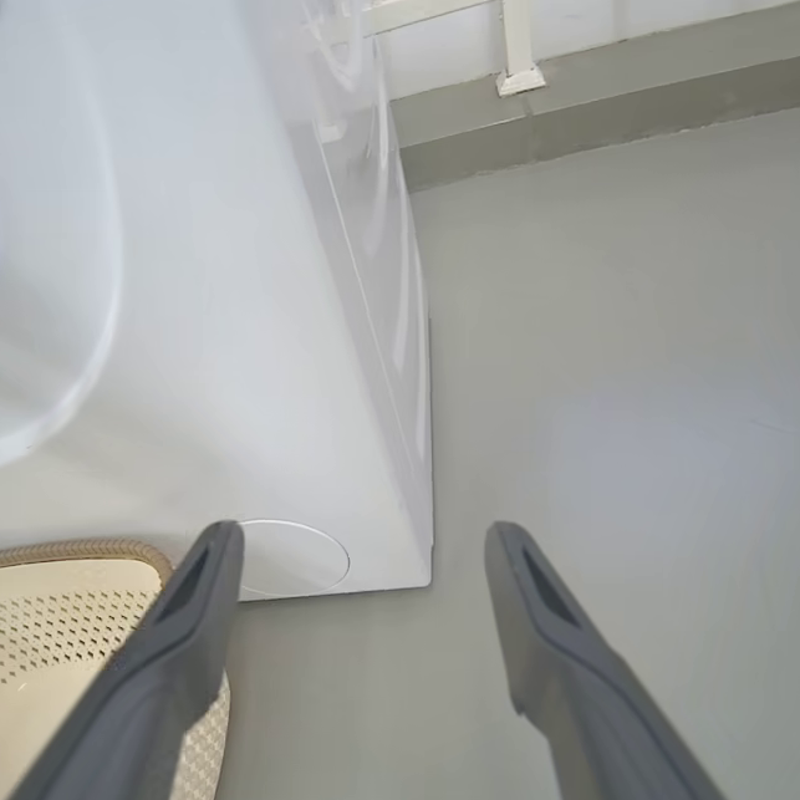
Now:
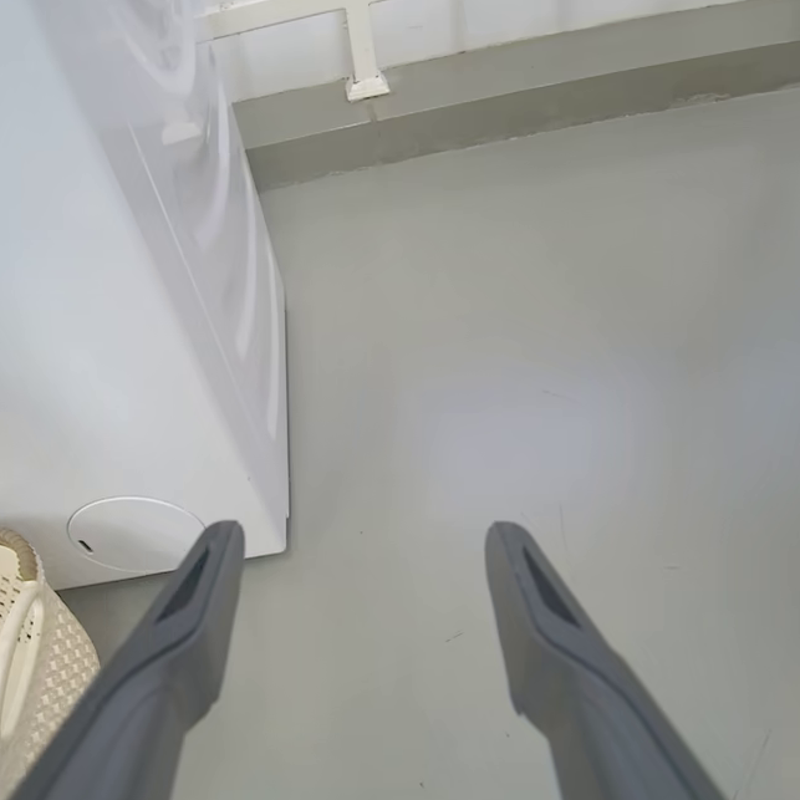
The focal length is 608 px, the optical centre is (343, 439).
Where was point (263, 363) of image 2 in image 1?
[412, 379]
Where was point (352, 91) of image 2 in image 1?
[504, 85]
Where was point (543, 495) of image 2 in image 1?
[739, 546]
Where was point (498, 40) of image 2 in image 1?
[665, 25]
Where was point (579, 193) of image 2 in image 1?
[766, 191]
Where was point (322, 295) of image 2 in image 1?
[467, 304]
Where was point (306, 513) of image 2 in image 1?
[452, 545]
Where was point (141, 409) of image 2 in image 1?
[296, 431]
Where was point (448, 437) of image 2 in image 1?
[618, 468]
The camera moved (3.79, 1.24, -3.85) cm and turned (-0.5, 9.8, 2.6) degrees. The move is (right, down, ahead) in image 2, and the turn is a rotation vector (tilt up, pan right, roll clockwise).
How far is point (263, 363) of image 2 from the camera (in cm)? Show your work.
In image 1: (412, 379)
Lens distortion: small
With the camera's turn undone = (412, 379) rotated by (0.5, -9.8, -2.6) degrees = (305, 373)
Parallax in x = 305 - 263 = 42 px
Pixels from centre = 305 - 343 = -38 px
Depth = (focal length * move right - pixels from centre * move ahead) / parallax = (608 * 3.79 - (-38) * (-3.85)) / 42 = (2304.32 - 146.3) / 42 = 2158.02 / 42 = 51.4 cm
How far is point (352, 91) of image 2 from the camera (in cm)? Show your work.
In image 1: (504, 85)
Lens distortion: small
With the camera's turn undone = (504, 85) rotated by (0.5, -9.8, -2.6) degrees = (381, 83)
Parallax in x = 381 - 352 = 29 px
Pixels from centre = 381 - 343 = 38 px
Depth = (focal length * move right - pixels from centre * move ahead) / parallax = (608 * 3.79 - 38 * (-3.85)) / 29 = (2304.32 - (-146.3)) / 29 = 2450.62 / 29 = 84.5 cm
